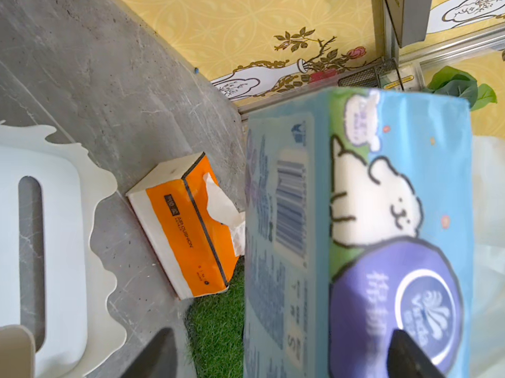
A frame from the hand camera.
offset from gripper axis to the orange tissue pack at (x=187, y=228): Left by 108 mm, then down by 176 mm.
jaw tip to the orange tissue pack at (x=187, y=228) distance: 342 mm.
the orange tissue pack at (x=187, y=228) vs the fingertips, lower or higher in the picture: Higher.
